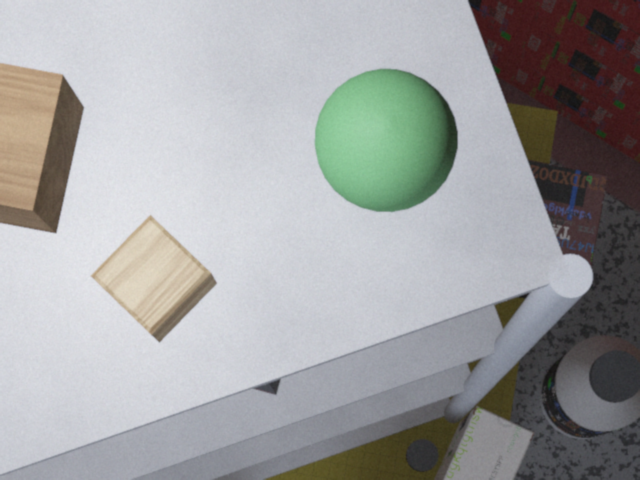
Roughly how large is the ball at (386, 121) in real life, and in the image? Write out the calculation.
Real span ≈ 4.2 cm
Edge pixels: (386, 69), (386, 211)
Apparent span = 211 - 69 = 142 px
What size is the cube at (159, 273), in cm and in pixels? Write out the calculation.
Real span ≈ 2.5 cm
Edge pixels: (125, 308), (184, 248)
Apparent span = √((184 - 125)² + (308 - 248)²) = 84 px
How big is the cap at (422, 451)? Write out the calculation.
Real span ≈ 2.1 cm
Edge pixels: (422, 439), (422, 471)
Apparent span = 471 - 439 = 32 px
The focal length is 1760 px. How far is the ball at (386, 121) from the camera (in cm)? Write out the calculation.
Distance = focal length × real span / apparent span = 1760 × 4.2 / 142 = 52.1 cm
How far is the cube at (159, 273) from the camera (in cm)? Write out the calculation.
Distance = focal length × real span / apparent span = 1760 × 2.5 / 84 = 52.4 cm
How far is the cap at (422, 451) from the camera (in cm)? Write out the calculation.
Distance = focal length × real span / apparent span = 1760 × 2.1 / 32 = 115.5 cm
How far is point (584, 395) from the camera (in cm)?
105.8
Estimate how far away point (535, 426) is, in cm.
118.9
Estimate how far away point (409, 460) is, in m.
1.17
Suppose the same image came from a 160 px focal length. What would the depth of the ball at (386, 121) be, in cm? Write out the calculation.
Distance = focal length × real span / apparent span = 160 × 4.2 / 142 = 4.7 cm
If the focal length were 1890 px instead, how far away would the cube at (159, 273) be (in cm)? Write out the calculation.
Distance = focal length × real span / apparent span = 1890 × 2.5 / 84 = 56.2 cm
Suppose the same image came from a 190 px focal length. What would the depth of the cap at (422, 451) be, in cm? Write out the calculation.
Distance = focal length × real span / apparent span = 190 × 2.1 / 32 = 12.5 cm
